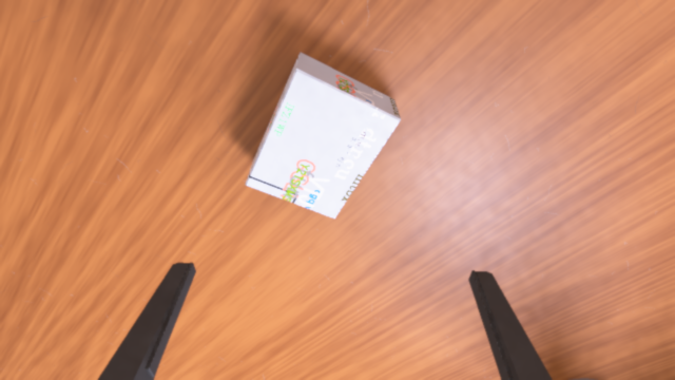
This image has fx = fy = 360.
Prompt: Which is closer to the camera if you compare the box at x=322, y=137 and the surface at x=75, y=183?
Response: The box at x=322, y=137.

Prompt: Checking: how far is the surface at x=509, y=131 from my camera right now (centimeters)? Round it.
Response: 20 cm.

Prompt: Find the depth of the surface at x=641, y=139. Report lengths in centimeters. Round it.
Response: 20 cm.

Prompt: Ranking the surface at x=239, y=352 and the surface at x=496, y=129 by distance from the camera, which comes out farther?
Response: The surface at x=239, y=352.

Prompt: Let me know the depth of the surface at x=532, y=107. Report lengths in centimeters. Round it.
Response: 19 cm.

